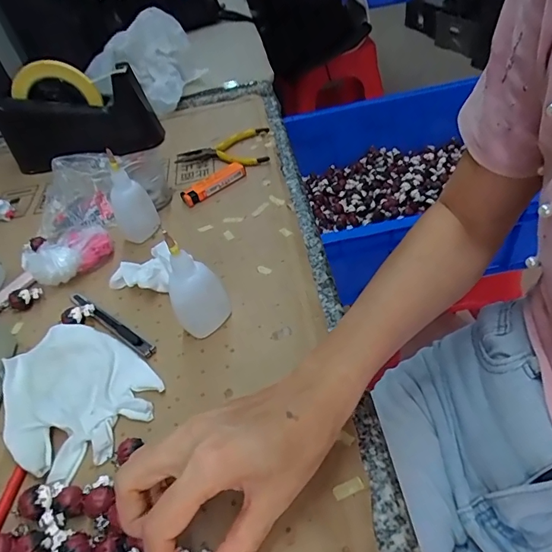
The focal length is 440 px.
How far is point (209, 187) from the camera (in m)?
0.503
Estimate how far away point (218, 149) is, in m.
0.557
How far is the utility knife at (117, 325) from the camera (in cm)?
39.0
